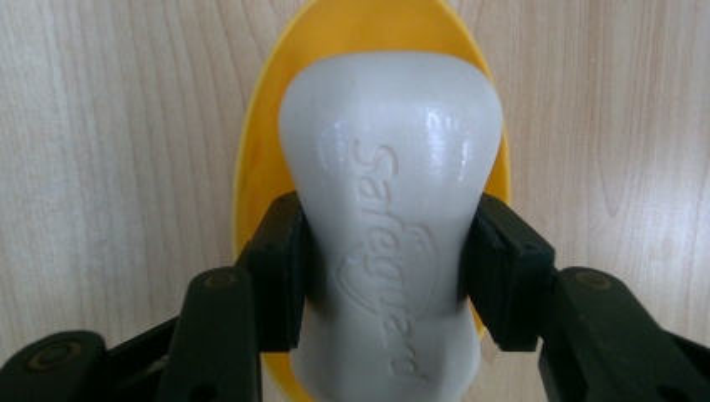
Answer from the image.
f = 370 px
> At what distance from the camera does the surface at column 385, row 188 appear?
76 mm
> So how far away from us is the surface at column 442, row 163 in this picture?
76 mm
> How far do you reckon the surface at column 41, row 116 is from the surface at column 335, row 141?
123 mm
